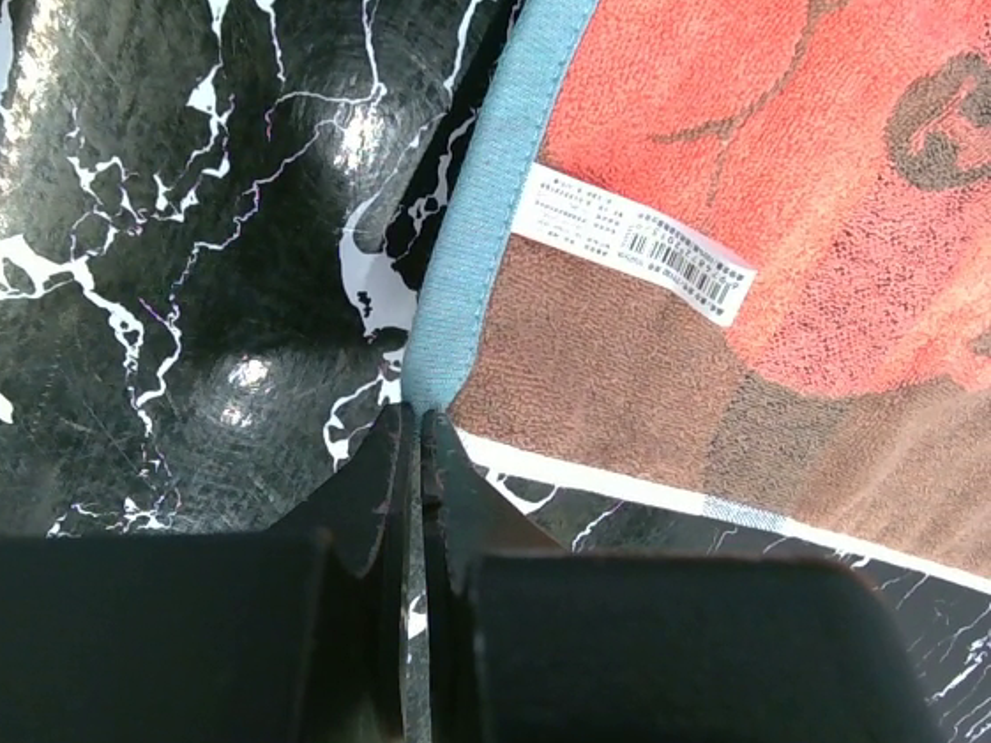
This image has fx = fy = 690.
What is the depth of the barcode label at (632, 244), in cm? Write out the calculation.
Real size ≈ 1.6 cm
Endpoints: (621, 271), (648, 209)
Apparent size = √((648 - 621)² + (271 - 209)²) = 68 px
Distance = focal length · real size / apparent size = 690 · 1.6 / 68 = 16.2 cm
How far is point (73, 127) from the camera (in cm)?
12.9
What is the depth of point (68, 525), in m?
0.165
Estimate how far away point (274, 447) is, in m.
0.172
